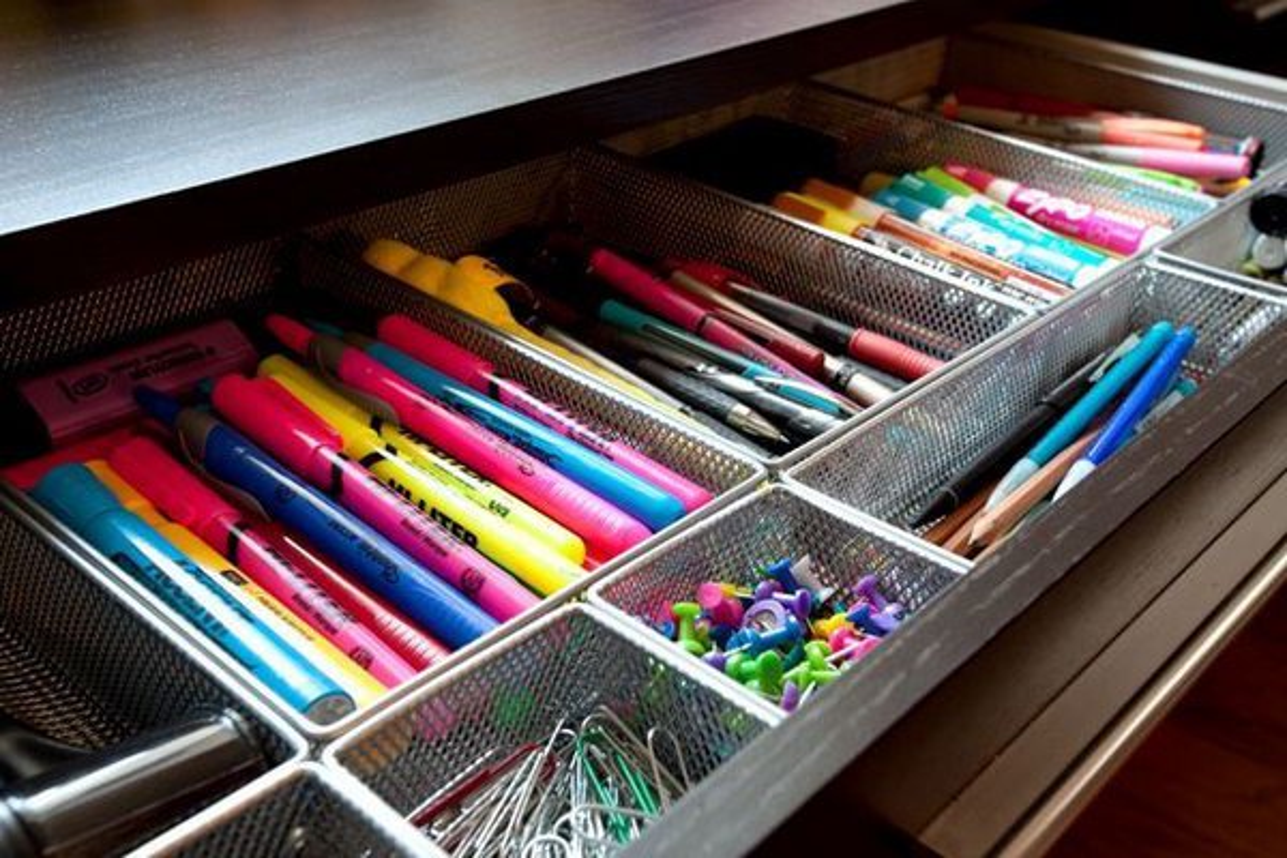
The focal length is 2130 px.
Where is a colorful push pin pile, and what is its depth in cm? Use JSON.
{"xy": [783, 629], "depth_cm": 58.2}
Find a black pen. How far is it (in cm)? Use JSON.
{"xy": [1009, 442], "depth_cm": 67.7}
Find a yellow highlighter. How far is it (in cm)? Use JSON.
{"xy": [423, 485], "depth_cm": 61.0}
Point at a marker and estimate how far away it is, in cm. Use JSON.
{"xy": [468, 445], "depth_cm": 62.9}
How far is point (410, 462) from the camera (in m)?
0.62
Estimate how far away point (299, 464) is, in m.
0.62
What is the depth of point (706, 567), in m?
0.60
